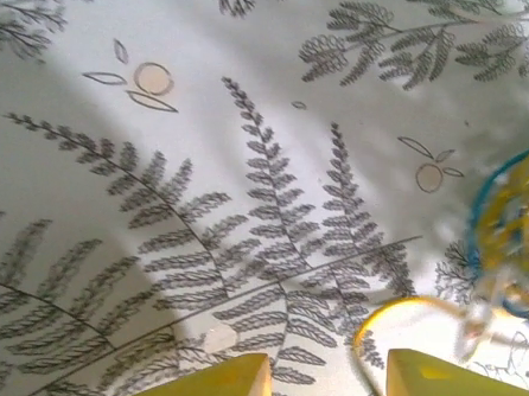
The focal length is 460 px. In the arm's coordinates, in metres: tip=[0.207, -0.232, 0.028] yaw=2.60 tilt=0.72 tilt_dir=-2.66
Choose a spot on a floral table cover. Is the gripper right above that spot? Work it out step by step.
Floral table cover: at (223, 134)
Where the gripper would land: (303, 362)
Gap right in the picture ≈ -0.019 m
Gap up in the picture ≈ 0.051 m
Picture right, in the arm's axes = (cos(yaw), sin(yaw)) = (cos(2.60), sin(2.60)) = (-0.857, 0.516)
Picture up, in the arm's axes = (-sin(yaw), cos(yaw)) = (-0.516, -0.857)
Move = gap right * picture right + gap up * picture up = -0.019 * (-0.857, 0.516) + 0.051 * (-0.516, -0.857) = (-0.010, -0.054) m
Target = tip + move = (0.207, -0.232) + (-0.010, -0.054) = (0.197, -0.286) m
Length of the move = sqrt((-0.010)^2 + (-0.054)^2) = 0.055 m
Lined up (within 0.02 m)? 0.055 >= 0.02, so no
